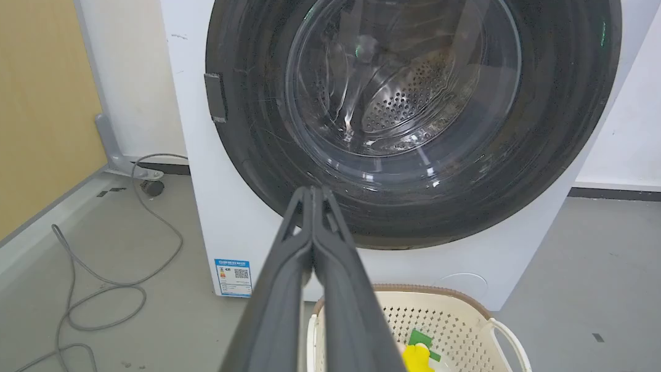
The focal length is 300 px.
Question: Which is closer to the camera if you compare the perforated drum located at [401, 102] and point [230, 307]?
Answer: It looks like the perforated drum located at [401, 102] is nearer.

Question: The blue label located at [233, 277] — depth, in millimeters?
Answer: The depth is 605 mm.

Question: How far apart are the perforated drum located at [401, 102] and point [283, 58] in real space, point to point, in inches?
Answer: About 7.5 in, straight-line.

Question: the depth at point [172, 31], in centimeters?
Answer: Approximately 35.9 cm.

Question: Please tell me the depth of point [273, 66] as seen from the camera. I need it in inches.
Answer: Its depth is about 15.4 in.

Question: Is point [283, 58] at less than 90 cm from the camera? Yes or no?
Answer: yes

